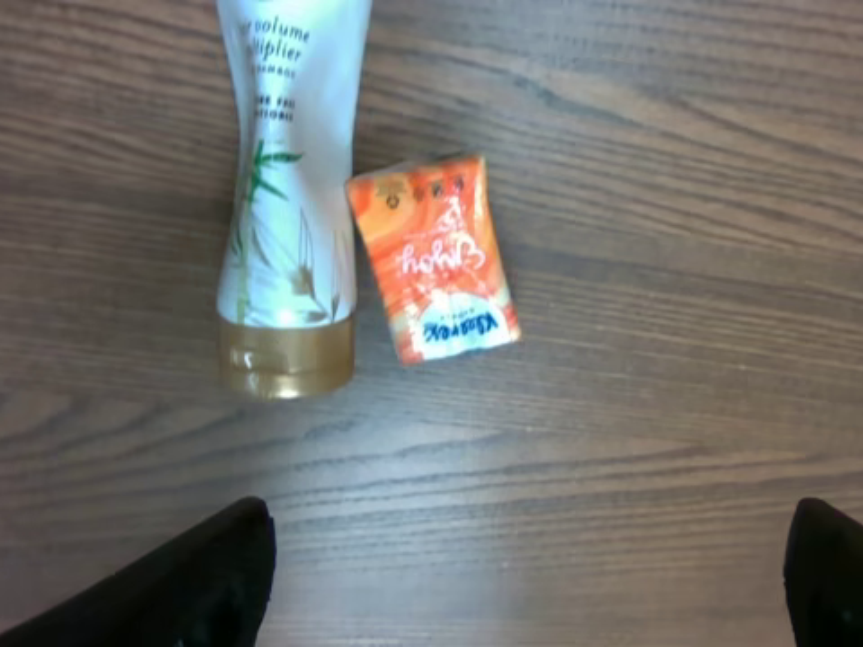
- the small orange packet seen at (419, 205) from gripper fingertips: 14.4 centimeters.
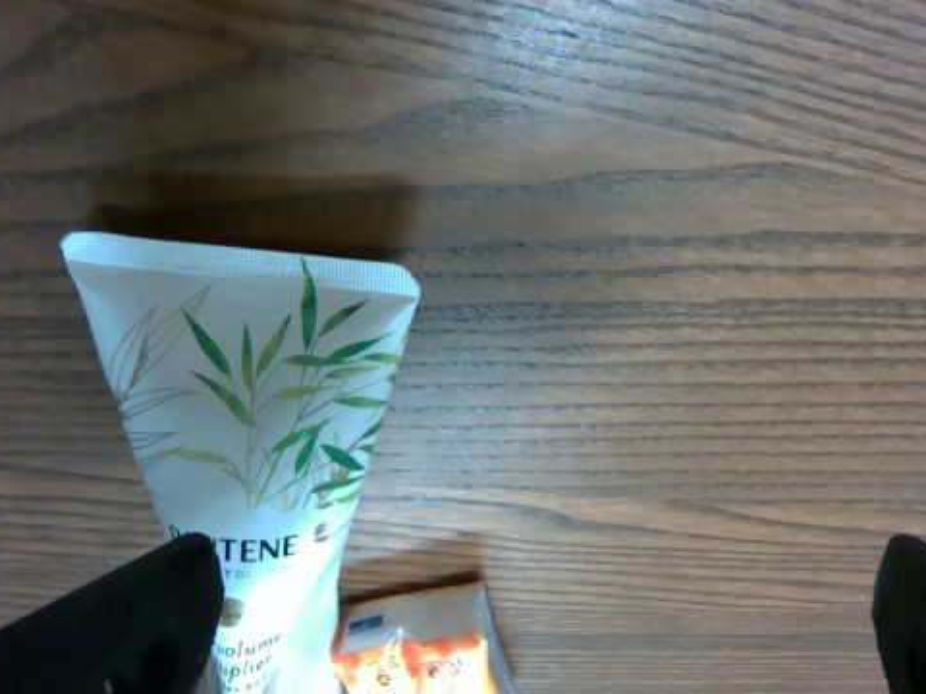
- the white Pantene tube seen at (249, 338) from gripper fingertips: 8.6 centimeters.
